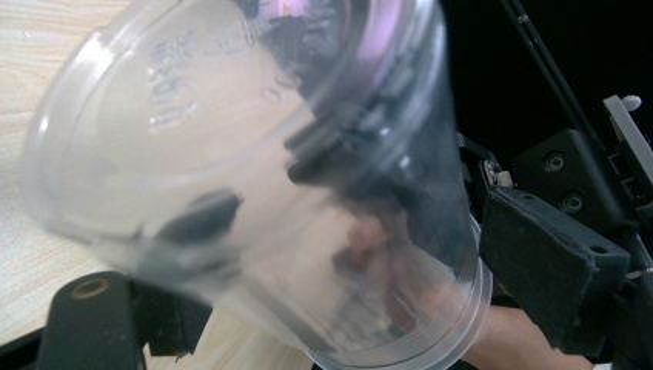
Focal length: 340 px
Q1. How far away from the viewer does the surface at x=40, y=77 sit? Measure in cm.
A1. 19.0

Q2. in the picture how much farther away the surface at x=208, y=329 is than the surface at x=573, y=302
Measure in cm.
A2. 13.3

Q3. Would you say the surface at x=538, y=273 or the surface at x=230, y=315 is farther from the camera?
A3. surface at x=230, y=315

